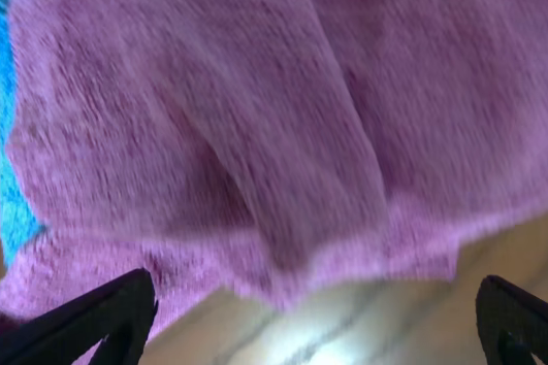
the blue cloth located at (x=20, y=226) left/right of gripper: Left.
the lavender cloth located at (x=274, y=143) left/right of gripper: Left.
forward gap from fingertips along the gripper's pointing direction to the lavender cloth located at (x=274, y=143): 20 millimetres.
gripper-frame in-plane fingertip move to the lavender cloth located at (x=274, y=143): 11 millimetres left, 40 millimetres up.
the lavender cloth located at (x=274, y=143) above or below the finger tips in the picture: Above.
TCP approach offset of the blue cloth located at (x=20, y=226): 51 millimetres.
